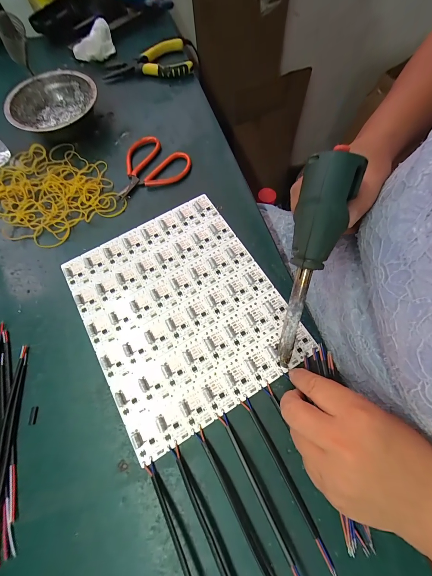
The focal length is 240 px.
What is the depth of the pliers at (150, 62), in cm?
39.4
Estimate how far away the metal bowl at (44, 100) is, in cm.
35.8
